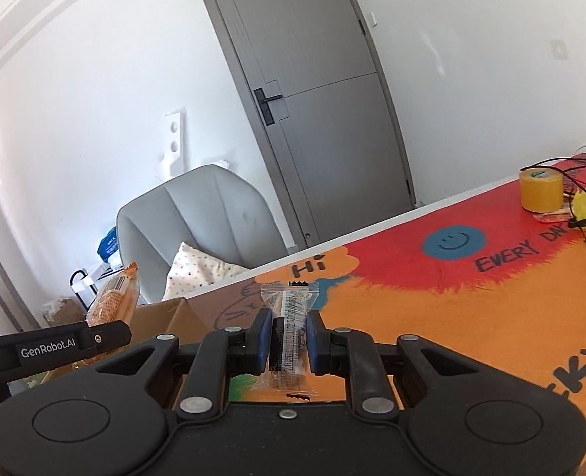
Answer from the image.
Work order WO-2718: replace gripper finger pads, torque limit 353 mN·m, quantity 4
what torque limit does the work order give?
353 mN·m
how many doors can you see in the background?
There is one door.
Say the depth of the surface at x=69, y=192. Answer in cm. Digits only.
175.9
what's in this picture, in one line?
A black two-fingered gripper at a colorful painted table, with a clear packet between its fingers and a grey chair and door behind.
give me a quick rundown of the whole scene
A black gripper labelled GenRobot.AI is over a brightly painted tabletop, with a clear plastic packet between its fingers. An open cardboard box with another packet above it is on the left, and a yellow roll and some dark cables are at the far right. Behind the table are a grey chair, white walls and a grey door.
